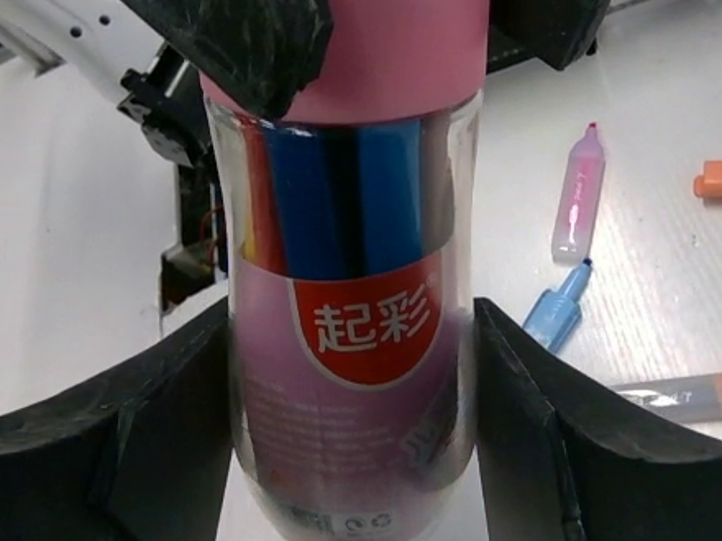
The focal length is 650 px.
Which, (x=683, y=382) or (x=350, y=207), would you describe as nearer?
(x=350, y=207)

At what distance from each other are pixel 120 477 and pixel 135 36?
39.5 cm

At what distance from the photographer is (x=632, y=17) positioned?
46.7 cm

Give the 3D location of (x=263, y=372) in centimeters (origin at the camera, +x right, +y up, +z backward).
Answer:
(-1.7, -1.8, -11.4)

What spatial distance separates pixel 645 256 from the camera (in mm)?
403

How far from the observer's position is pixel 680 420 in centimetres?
35.7

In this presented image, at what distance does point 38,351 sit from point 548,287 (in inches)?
17.41

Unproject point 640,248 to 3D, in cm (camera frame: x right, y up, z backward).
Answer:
(17.9, 1.4, -40.6)

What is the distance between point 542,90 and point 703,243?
16.6 cm

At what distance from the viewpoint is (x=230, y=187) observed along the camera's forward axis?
10.6 centimetres

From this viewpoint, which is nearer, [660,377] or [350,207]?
[350,207]

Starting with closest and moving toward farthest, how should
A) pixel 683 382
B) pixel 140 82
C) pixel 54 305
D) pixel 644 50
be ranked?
pixel 683 382 < pixel 140 82 < pixel 644 50 < pixel 54 305

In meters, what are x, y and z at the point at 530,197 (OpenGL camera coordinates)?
(0.120, 0.052, -0.449)

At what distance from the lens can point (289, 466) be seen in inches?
4.65

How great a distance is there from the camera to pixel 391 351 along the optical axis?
108 millimetres

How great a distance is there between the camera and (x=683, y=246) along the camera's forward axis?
0.396m

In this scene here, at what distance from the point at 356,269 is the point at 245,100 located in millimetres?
34

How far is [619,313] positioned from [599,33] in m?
0.225

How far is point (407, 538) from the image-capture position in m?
0.125

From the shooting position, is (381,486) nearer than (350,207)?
No

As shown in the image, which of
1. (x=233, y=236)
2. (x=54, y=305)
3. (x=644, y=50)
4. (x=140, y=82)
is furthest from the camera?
(x=54, y=305)

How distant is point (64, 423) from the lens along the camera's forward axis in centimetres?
7.8

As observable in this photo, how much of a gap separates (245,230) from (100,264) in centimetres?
53.2
